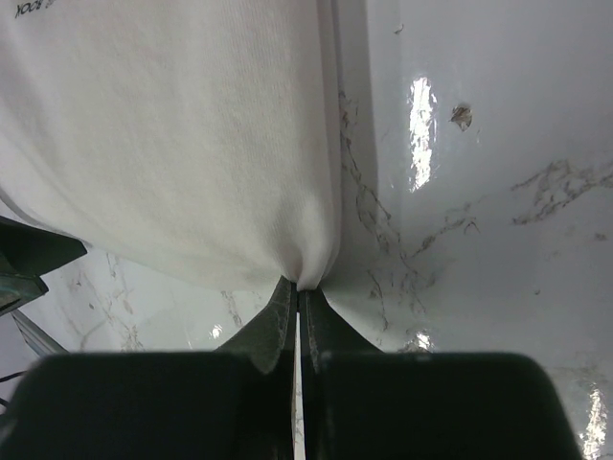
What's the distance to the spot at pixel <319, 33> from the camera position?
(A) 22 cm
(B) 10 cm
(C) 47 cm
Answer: B
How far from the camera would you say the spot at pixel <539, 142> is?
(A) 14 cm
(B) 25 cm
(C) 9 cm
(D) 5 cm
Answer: C
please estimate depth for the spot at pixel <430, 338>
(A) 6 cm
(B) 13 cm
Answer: B
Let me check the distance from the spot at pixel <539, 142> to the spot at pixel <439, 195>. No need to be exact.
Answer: 3 cm
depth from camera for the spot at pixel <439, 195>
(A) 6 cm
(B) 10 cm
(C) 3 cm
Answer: B
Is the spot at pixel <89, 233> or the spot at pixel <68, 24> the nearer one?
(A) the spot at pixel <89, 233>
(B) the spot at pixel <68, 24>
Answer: B
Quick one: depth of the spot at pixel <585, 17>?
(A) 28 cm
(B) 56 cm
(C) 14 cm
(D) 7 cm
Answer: D
